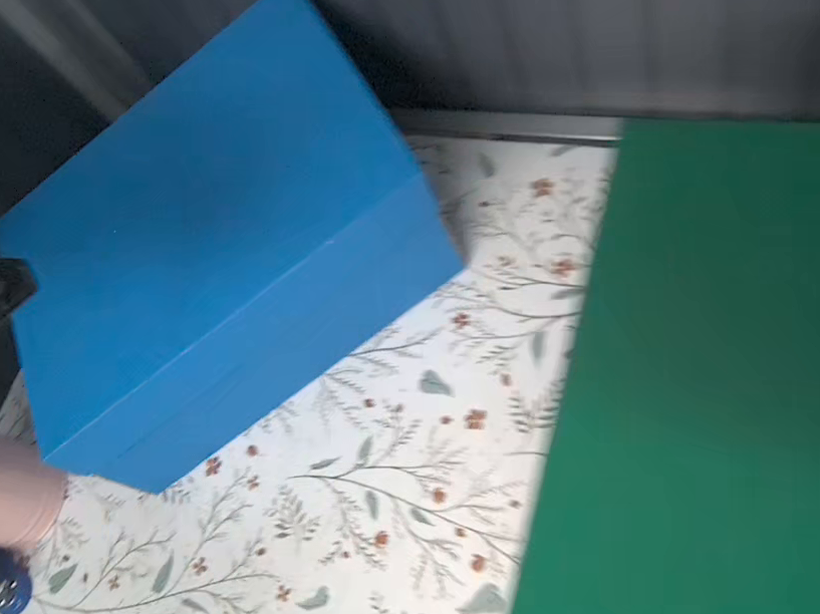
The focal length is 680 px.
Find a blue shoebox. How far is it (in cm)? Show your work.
Pixel: (233, 239)
Edge pixels: (26, 381), (386, 115)
Span in pixels = sqrt((386 - 26)^2 + (381 - 115)^2) = 448 px
Physical span ≈ 33.2 cm
Distance = focal length * physical span / span in pixels = 680 * 33.2 / 448 = 50.4 cm
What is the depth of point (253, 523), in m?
0.55
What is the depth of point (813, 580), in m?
0.21
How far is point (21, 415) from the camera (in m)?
0.69
